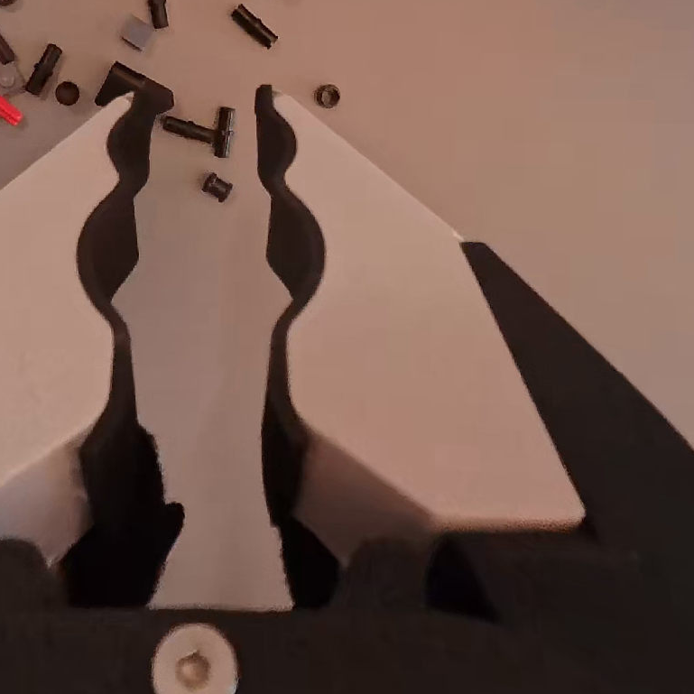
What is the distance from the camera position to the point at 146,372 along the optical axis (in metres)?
0.247

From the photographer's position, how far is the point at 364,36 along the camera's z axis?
0.741 feet

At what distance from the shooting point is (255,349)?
25.6 centimetres

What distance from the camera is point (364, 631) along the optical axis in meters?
0.059

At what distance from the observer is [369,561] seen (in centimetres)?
6.6

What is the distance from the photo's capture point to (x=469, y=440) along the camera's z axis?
77 mm

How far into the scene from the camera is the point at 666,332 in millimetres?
306

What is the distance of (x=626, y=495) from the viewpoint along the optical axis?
7.6 cm
